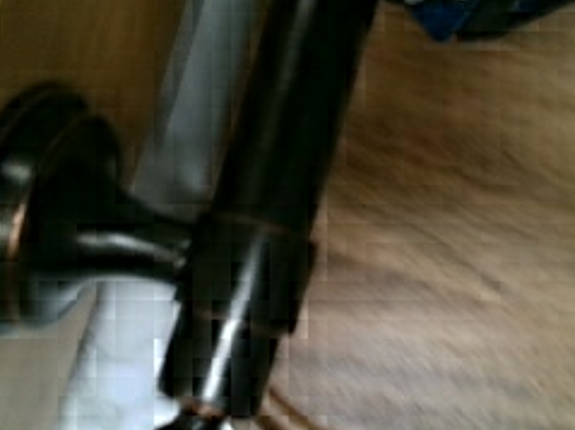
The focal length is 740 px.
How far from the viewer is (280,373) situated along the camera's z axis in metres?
0.21

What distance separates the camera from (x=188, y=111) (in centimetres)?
23.9

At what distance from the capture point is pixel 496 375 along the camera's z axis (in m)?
0.20

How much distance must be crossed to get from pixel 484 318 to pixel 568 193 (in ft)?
0.14

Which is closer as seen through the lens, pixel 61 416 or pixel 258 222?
pixel 258 222

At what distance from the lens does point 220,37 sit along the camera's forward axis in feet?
0.79

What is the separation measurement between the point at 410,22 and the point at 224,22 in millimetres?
60

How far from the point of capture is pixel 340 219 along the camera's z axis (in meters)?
0.22

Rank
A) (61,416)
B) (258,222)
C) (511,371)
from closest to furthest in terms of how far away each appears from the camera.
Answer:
1. (258,222)
2. (511,371)
3. (61,416)

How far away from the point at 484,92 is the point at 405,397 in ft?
0.30

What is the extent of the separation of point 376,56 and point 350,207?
1.83 inches

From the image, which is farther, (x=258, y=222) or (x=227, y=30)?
(x=227, y=30)

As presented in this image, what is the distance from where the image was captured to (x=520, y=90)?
0.702ft

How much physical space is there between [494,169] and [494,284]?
1.31 inches

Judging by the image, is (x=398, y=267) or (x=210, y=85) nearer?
(x=398, y=267)

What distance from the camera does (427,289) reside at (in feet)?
0.69

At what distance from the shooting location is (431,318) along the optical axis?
8.27 inches

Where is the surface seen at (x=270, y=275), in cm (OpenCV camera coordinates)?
(-0.3, 1.1, 14.0)

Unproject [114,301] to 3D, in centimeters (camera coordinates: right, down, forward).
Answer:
(-5.5, 2.7, 23.6)

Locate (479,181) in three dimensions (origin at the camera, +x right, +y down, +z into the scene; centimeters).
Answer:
(5.6, -1.0, 21.3)

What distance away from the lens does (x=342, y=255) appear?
0.713 feet

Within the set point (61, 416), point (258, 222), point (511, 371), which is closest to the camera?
point (258, 222)
